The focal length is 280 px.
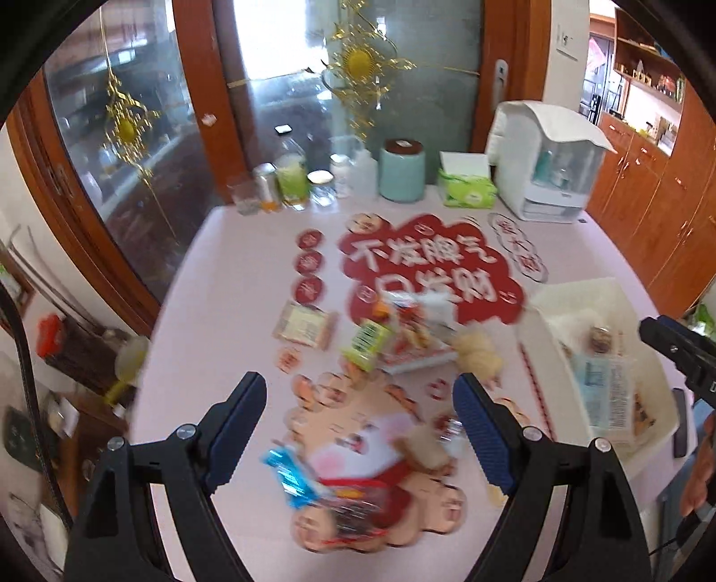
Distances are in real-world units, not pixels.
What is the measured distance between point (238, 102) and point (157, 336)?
540 mm

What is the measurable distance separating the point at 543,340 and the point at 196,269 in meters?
0.64

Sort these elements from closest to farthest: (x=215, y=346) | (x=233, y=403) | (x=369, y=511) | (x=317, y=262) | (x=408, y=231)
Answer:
(x=233, y=403)
(x=369, y=511)
(x=215, y=346)
(x=317, y=262)
(x=408, y=231)

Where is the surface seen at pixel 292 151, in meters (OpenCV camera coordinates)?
(-0.139, -0.332, 0.523)

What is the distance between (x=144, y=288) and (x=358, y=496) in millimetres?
1165

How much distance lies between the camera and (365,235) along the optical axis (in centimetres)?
54.2

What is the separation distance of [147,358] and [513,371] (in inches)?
24.17

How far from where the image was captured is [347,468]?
11.44 inches

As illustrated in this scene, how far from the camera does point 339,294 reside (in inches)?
17.86

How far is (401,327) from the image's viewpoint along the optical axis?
349 millimetres

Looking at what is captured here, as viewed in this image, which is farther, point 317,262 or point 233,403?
point 317,262

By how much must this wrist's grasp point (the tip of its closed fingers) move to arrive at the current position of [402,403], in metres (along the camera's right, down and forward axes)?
(0.061, 0.096, 0.208)

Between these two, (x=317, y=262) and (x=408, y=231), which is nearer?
(x=317, y=262)

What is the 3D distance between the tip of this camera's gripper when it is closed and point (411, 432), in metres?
0.23

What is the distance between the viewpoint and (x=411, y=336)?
33.9cm

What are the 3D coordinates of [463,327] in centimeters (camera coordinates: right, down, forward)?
(15.3, 3.5, 36.9)

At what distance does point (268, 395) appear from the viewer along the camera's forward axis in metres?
0.35

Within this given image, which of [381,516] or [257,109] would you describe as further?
[257,109]

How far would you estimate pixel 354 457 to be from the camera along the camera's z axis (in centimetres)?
29.9

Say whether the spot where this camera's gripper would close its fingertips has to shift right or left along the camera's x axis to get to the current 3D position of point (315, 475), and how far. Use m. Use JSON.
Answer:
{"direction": "left", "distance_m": 0.050}

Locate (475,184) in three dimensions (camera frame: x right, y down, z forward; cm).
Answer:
(27.8, -27.7, 55.7)

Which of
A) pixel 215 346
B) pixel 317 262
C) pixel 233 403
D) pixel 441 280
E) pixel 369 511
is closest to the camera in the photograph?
pixel 233 403

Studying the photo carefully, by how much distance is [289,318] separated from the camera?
0.41 meters

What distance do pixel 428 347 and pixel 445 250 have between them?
246 mm

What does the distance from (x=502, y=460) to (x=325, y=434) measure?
0.29 metres

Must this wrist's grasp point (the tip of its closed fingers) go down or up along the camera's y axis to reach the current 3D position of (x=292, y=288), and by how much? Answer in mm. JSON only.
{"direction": "up", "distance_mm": 61}

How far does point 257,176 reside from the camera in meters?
0.55
